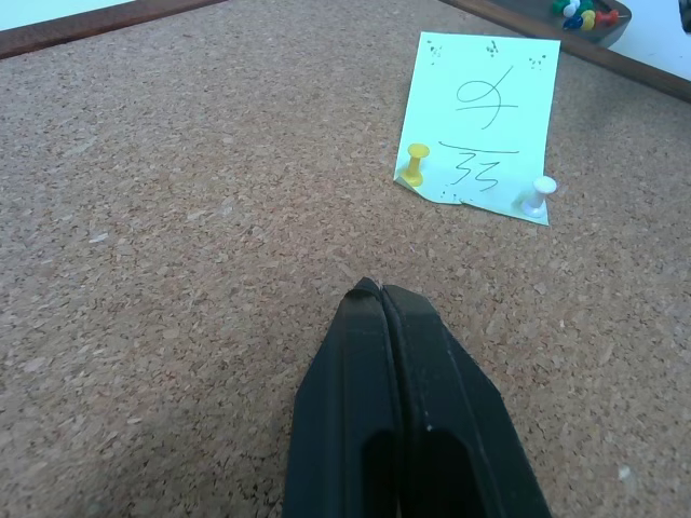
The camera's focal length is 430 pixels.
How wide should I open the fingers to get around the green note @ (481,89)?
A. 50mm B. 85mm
A. 50mm
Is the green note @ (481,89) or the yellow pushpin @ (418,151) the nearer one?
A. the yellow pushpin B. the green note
A. the yellow pushpin
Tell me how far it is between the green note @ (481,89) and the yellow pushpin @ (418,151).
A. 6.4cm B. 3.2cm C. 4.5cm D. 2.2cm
C. 4.5cm
